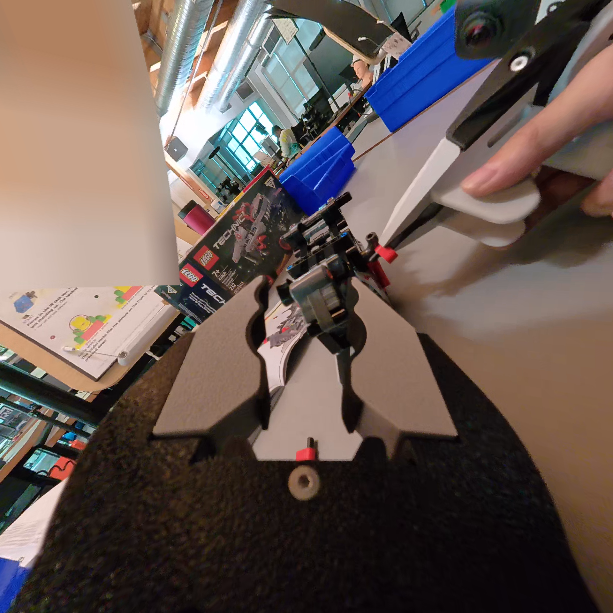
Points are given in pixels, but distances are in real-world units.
Please compute the straight-line distance between pixel <565, 36> and pixel <243, 410>. Use a full sentence.

Measured point to point, pixel <565, 36> and pixel <243, 410> are 19.7 cm apart.

Please compute the straight-line distance between pixel <272, 549> and pixel <330, 122>. Use a full sentence.

Measured point to point, pixel <272, 549> and pixel <330, 122> are 398.4 cm apart.

Please compute the straight-line distance between pixel <346, 344> and pixel <245, 395>. Use a full sentence.

Measured point to point, pixel <346, 344> and pixel <245, 395> are 9.9 cm apart.

